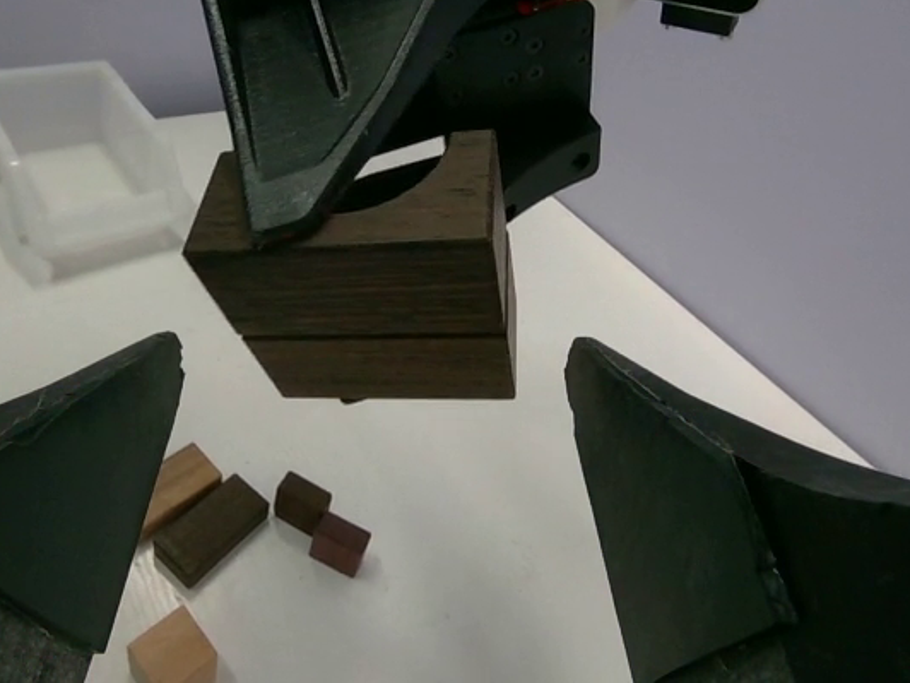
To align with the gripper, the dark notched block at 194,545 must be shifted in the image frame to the right.
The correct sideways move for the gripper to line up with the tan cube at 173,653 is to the left.
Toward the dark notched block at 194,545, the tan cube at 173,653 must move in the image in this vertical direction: up.
